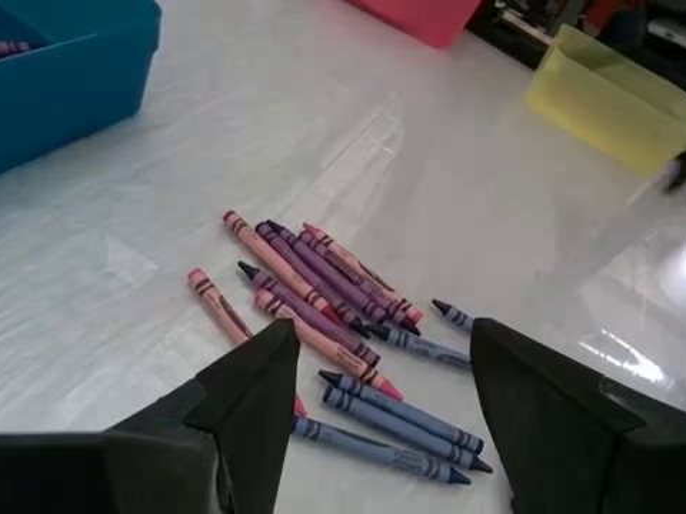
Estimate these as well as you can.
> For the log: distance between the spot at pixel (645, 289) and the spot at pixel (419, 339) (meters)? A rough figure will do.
~0.25 m
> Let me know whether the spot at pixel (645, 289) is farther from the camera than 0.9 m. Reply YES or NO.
NO
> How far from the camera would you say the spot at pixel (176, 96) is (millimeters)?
About 329 mm.
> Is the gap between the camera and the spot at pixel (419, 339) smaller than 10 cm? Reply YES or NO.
NO
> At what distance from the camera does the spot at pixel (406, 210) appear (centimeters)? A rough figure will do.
It's 34 cm away.
